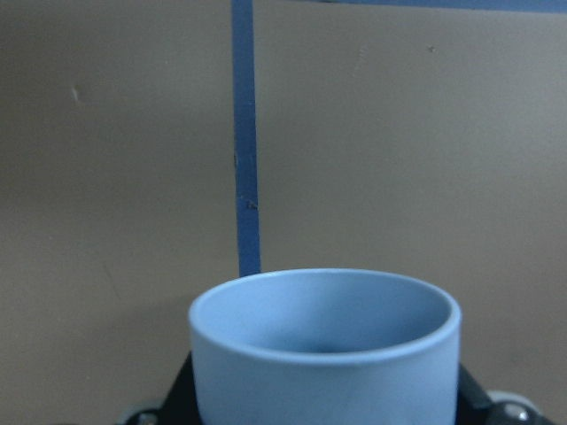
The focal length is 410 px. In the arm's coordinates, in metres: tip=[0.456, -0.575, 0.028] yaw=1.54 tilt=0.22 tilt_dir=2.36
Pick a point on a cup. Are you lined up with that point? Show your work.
Cup: at (310, 345)
Spot straight below the gripper: (315, 362)
Offset right in the picture ≈ 0.000 m
Offset up in the picture ≈ 0.004 m
Picture right, in the arm's axes = (cos(yaw), sin(yaw)) = (cos(1.54), sin(1.54)) = (0.031, 1.000)
Picture up, in the arm's axes = (-sin(yaw), cos(yaw)) = (-1.000, 0.031)
Move = offset right · picture right + offset up · picture up = 0.000 · (0.031, 1.000) + 0.004 · (-1.000, 0.031) = (-0.004, 0.000) m
Target = tip + move = (0.456, -0.575) + (-0.004, 0.000) = (0.452, -0.575) m
Distance to move = √((-0.004)² + 0.000²) = 0.004 m
Lined up (within 0.02 m)? 0.004 < 0.02, so yes
